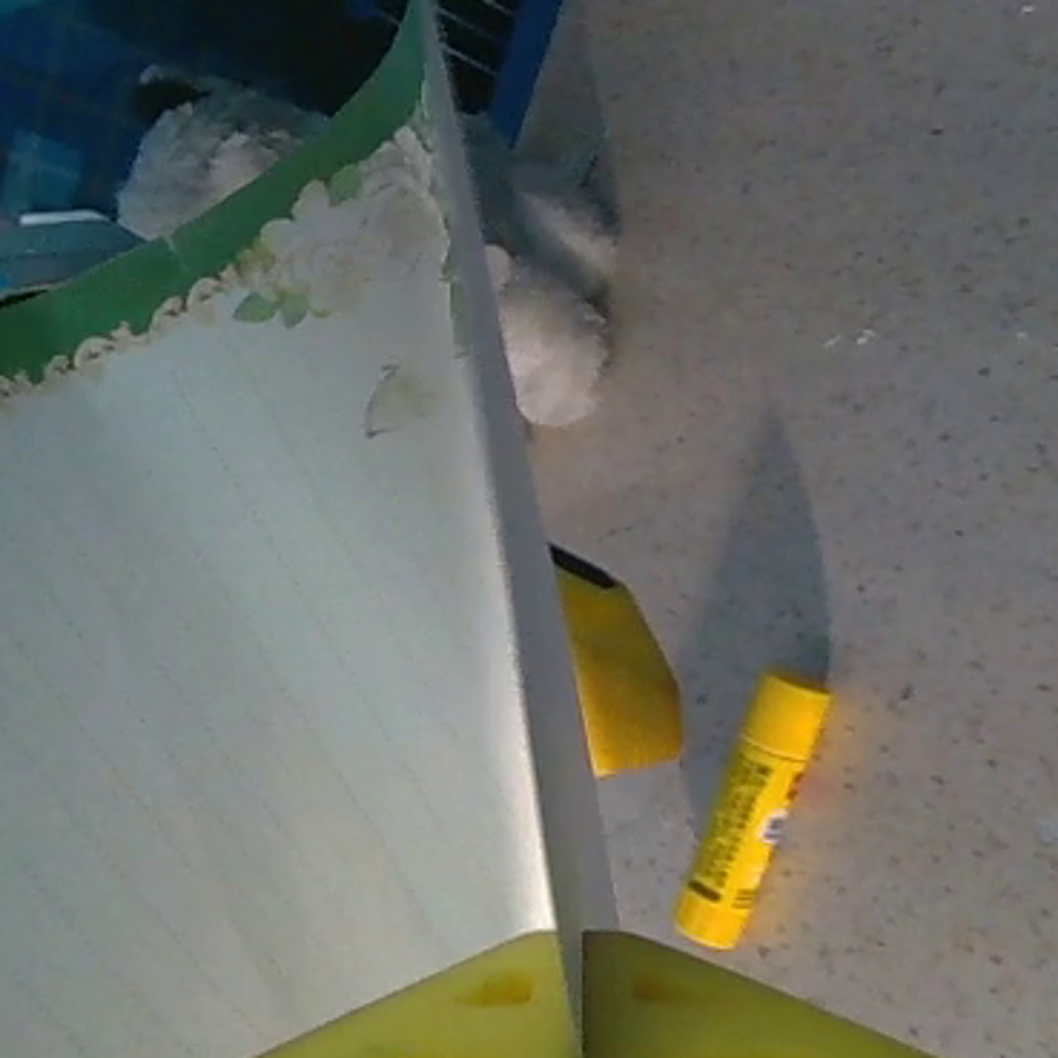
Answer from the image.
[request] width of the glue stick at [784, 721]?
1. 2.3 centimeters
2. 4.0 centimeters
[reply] 1
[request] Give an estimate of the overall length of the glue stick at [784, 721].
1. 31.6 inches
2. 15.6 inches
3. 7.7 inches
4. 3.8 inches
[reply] 4
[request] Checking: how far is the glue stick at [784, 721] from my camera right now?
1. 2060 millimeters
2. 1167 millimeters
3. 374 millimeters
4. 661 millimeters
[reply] 3
